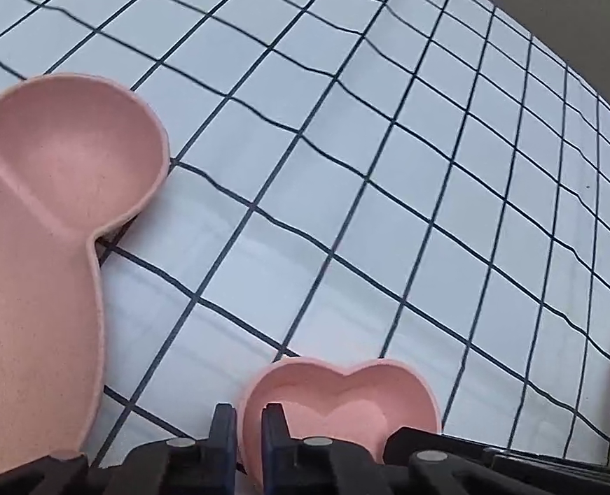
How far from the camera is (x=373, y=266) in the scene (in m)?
0.229

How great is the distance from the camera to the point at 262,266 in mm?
209

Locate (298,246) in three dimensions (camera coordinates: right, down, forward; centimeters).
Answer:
(-0.3, 0.0, 21.9)

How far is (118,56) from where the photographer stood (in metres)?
0.229

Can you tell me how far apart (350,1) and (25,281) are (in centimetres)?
26.1

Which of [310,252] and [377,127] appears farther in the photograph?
[377,127]

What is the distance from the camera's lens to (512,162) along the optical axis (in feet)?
0.986

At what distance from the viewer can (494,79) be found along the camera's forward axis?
1.093 ft

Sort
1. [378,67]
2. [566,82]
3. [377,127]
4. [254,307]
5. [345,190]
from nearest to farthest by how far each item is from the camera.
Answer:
[254,307] < [345,190] < [377,127] < [378,67] < [566,82]

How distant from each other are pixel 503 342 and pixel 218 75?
0.620 feet

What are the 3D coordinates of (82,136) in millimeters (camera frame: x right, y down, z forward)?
(-82, -43, 180)

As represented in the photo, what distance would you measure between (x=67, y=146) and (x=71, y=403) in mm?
96

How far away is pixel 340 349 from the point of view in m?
0.206

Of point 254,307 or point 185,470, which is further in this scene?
point 254,307

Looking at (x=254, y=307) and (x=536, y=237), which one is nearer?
(x=254, y=307)

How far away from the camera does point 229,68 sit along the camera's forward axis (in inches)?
9.79

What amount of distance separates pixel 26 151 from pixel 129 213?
5.2cm

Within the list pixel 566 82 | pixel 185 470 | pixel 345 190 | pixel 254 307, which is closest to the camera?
pixel 185 470

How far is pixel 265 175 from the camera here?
0.228 meters

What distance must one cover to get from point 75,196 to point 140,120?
0.121 ft

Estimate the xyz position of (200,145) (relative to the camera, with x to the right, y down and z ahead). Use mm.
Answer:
(-45, -45, 223)

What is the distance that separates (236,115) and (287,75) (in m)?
0.043

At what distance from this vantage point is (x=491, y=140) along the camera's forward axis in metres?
0.301
